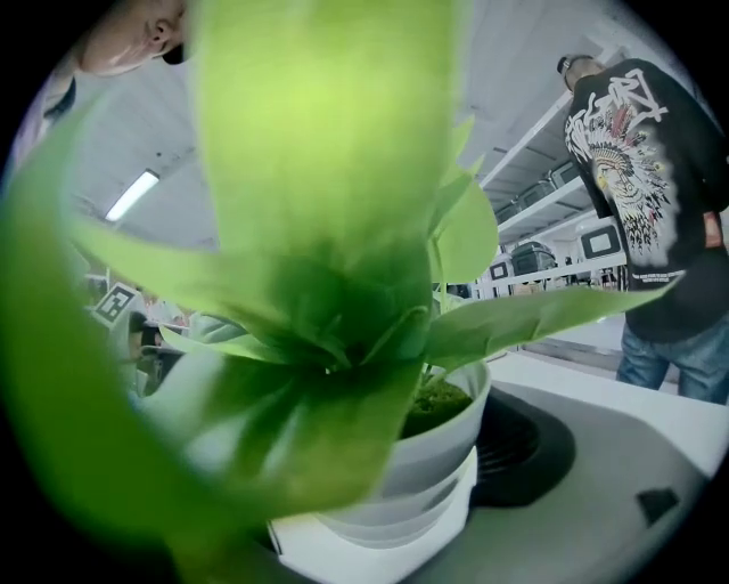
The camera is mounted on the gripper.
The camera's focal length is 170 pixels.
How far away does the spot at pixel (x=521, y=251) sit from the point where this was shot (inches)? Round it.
45
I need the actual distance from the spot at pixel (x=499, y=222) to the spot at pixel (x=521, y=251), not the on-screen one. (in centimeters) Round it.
34
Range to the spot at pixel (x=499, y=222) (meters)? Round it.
1.30
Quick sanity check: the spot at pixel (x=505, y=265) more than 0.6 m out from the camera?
Yes
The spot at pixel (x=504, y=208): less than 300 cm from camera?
Yes
